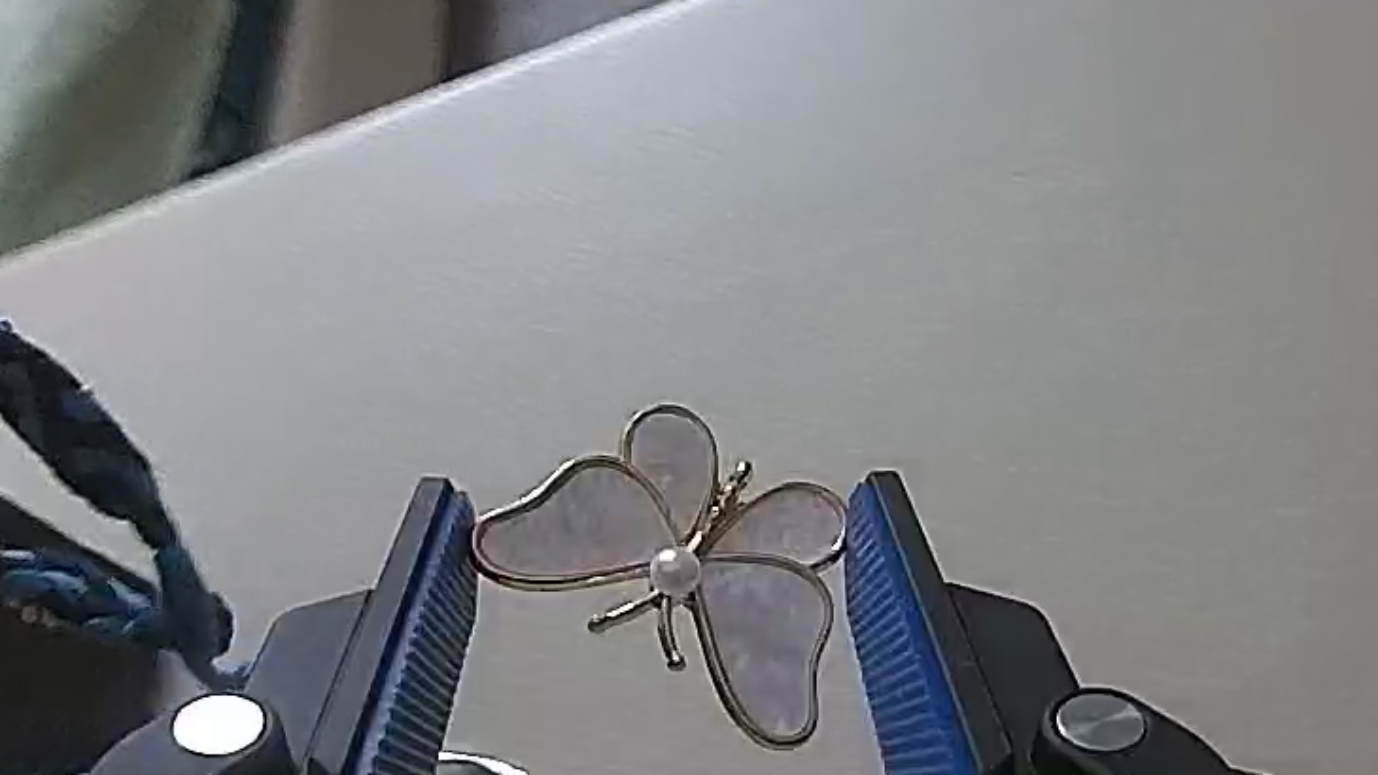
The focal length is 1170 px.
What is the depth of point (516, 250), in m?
0.259
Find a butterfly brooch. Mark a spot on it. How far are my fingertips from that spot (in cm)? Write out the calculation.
Where the fingertips would meet: pixel (664, 536), depth ~ 12.9 cm
Butterfly brooch: pixel (654, 509), depth ~ 12.7 cm
Forward = object depth - fingertip depth = 12.7 - 12.9 = -0.2 cm
Right of the fingertips ~ -0.1 cm
Down from the fingertips ~ -0.4 cm
Distance = sqrt(forward**2 + right**2 + down**2) = sqrt((-0.2)**2 + (-0.1)**2 + (-0.4)**2) = 0.5 cm
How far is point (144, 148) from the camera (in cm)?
50.7
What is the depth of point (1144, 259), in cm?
19.4
